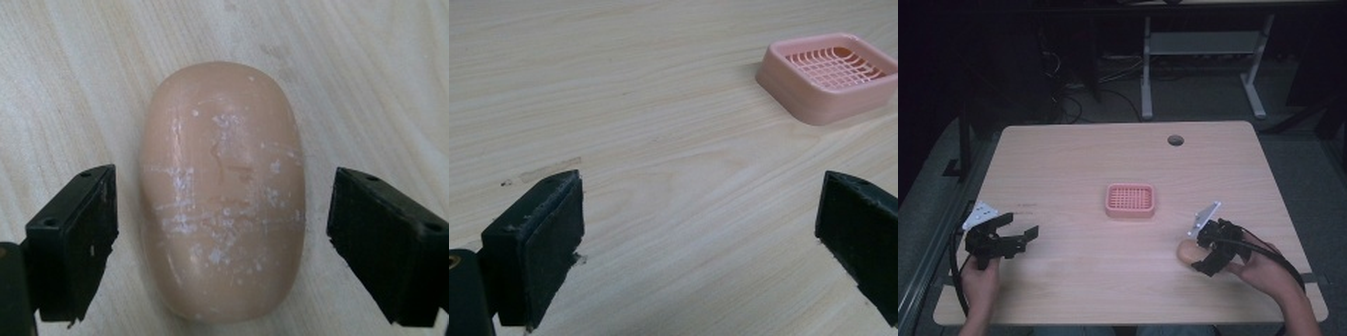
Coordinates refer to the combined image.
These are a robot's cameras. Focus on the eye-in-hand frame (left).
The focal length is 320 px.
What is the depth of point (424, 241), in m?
0.062
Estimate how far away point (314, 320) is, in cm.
12.9
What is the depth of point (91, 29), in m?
0.128
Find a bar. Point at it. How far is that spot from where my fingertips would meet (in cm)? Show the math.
Where the fingertips would meet: at (216, 179), depth ≈ 11.2 cm
Bar: at (222, 187), depth ≈ 10.0 cm
Forward = object depth − fingertip depth = 10.0 − 11.2 = -1.2 cm
Right of the fingertips ≈ 0.1 cm
Down from the fingertips ≈ 0.2 cm
Distance = √(forward² + right² + down²) = √((-1.2)² + 0.1² + 0.2²) = 1.2 cm
